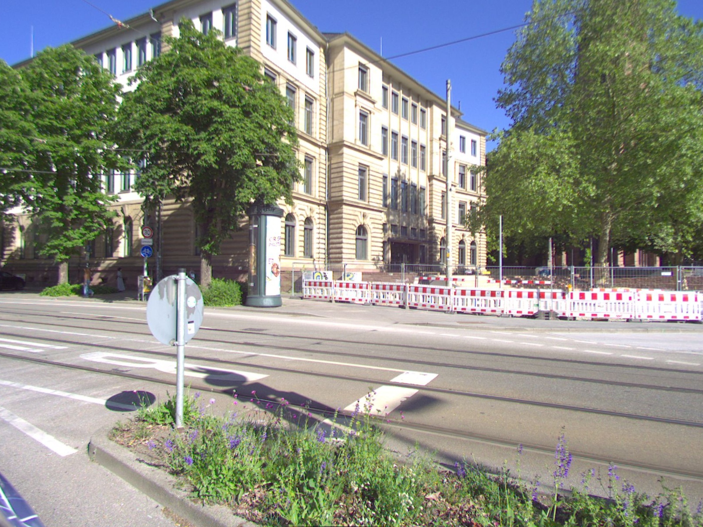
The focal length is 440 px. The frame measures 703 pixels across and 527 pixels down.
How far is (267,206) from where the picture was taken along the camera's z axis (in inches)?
763

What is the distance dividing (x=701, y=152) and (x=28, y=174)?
118ft

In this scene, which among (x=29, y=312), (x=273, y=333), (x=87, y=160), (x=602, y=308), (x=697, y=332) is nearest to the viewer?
(x=273, y=333)

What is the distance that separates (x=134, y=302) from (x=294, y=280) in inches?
387

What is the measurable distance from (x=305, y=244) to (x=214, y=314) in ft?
53.4

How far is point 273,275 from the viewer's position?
1939cm

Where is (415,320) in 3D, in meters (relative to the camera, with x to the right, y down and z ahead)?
(2.21, 1.90, 15.15)

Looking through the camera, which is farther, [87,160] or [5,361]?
[87,160]

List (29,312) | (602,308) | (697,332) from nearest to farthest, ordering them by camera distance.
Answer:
(697,332)
(29,312)
(602,308)

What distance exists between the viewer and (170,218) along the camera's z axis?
29.5 metres

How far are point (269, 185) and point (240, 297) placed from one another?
17.3ft

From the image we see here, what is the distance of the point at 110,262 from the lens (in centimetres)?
3291

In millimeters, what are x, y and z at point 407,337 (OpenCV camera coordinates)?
(1336, 1747, 10633)

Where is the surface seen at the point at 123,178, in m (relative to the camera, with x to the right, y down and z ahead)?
(-17.42, -6.34, 33.07)

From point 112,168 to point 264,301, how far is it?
55.6ft

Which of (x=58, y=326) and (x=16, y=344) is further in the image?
(x=58, y=326)

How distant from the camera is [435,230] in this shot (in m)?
45.9

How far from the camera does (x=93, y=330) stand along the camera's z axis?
1132 cm

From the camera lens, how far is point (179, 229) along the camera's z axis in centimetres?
2922

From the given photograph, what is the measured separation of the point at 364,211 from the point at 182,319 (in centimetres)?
2340

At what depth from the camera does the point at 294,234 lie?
1246 inches

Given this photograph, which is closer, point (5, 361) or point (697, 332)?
point (5, 361)

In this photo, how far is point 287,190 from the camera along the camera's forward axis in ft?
69.6
